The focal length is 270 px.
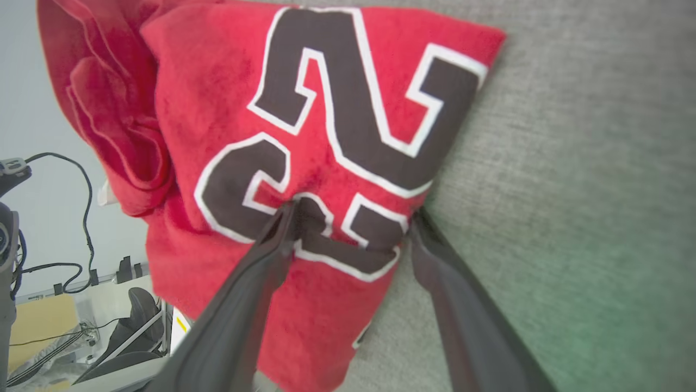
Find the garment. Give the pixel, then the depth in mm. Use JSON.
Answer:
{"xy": [217, 87], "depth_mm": 110}

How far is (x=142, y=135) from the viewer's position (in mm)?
128

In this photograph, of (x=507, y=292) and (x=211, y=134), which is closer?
(x=507, y=292)

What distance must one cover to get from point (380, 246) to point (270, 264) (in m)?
0.038

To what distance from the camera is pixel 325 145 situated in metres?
0.091

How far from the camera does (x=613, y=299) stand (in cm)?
6.6

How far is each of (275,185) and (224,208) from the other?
0.080 feet

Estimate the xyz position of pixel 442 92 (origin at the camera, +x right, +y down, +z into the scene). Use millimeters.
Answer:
(27, -28, 74)

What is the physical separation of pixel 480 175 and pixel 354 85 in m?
0.047

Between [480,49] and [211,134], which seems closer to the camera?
[480,49]

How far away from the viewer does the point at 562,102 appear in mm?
65

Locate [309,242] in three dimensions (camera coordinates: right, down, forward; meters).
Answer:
(-0.014, 0.018, 0.100)

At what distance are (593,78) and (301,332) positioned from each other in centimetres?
12.1

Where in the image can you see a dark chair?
[136, 322]

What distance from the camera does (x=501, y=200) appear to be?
7.7cm

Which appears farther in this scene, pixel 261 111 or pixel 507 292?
pixel 261 111

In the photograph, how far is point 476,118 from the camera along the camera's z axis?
77 mm

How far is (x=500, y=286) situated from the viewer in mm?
82

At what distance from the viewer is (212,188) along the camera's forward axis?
10.9 cm
